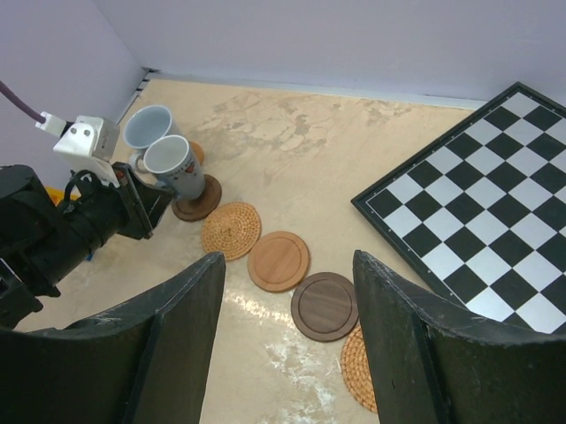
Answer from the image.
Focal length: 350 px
Estimate the grey-white cup at <170, 159>'s real width, not how big it looks in the image. [millimetres] Answer: 57 millimeters
Before I go further, how long is the grey-white cup at <170, 159>? [millimetres] Answer: 99 millimeters
Which is nearest the camera out of the dark brown coaster at <323, 304> and the woven coaster at <233, 227>? Answer: the dark brown coaster
